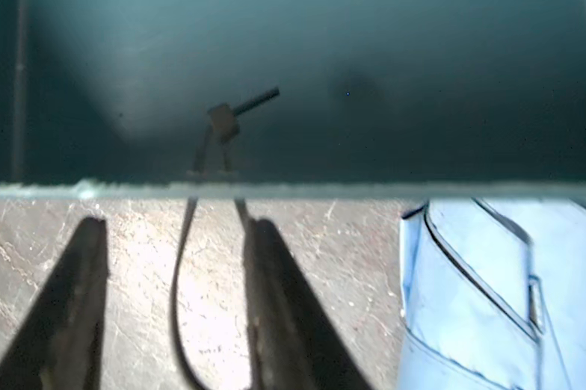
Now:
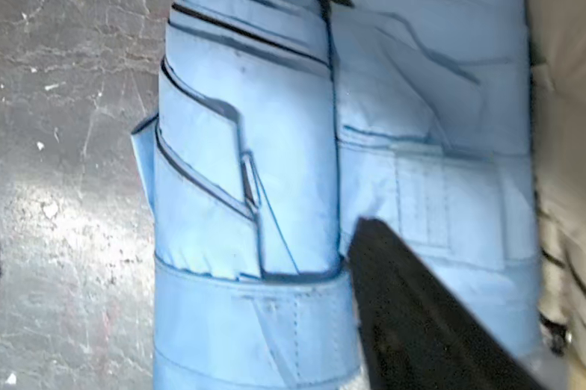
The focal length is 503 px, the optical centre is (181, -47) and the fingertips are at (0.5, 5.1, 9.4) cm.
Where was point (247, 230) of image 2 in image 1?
[529, 349]
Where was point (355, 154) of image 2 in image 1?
out of view
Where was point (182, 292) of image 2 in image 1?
[448, 380]
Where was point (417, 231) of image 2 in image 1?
out of view
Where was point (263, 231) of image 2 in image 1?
[544, 356]
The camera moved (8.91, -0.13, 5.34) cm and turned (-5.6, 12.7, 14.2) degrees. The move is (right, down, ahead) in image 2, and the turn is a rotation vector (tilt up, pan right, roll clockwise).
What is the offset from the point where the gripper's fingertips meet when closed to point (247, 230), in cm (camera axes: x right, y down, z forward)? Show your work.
Same point in image 1: (529, 349)
Lens distortion: small
Corrected for the turn = (529, 349) rotated by (5.6, -12.7, -14.2) degrees = (434, 167)
Shift in x = 434 − 247 = 187 px
Pixels from centre = 434 − 181 = 253 px
Depth = (focal length × move right − pixels from centre × move ahead) ÷ shift = (503 × 8.91 − 253 × 5.34) ÷ 187 = (4481.73 − 1351.02) ÷ 187 = 3130.71 ÷ 187 = 16.7 cm
Right of the camera ≈ 2.2 cm
Down from the camera ≈ 8.6 cm
Offset = (right, down, depth) − fingertips = (2.2, 8.6, 16.7) − (0.5, 5.1, 9.4) = (1.7, 3.5, 7.3) cm
If I closed now, would that point be between the fingertips? no
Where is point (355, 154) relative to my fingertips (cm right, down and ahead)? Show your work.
Same point in image 1: out of view, so can't triangulate
Depth ≈ 17.3 cm
Right of the camera ≈ 6.0 cm
Down from the camera ≈ 6.5 cm
Offset = (right, down, depth) − fingertips = (6.0, 6.5, 17.3) − (0.5, 5.1, 9.4) = (5.5, 1.4, 7.9) cm
If I closed now, would that point be between the fingertips? no
